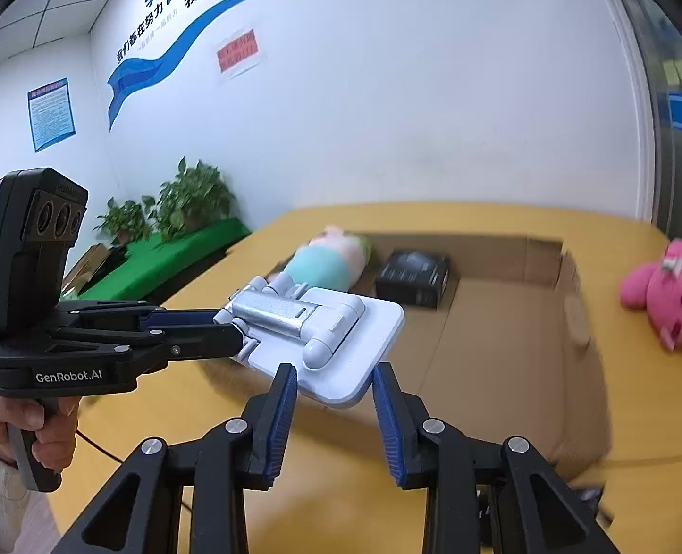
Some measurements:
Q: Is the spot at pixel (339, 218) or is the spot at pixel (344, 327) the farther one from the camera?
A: spot at pixel (339, 218)
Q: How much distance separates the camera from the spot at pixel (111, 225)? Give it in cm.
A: 158.3
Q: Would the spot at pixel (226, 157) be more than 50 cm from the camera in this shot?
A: Yes
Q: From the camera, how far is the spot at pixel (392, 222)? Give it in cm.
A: 76.2
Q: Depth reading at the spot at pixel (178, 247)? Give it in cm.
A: 111.8
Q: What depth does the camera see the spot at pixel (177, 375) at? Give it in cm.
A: 39.1
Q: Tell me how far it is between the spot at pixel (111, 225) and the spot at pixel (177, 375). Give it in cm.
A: 189.9
